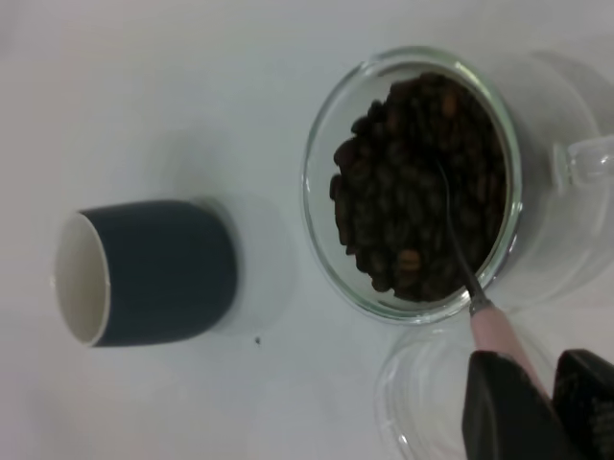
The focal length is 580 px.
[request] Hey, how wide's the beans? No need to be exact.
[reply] 68 millimeters
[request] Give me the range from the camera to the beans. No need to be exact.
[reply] 200 millimeters
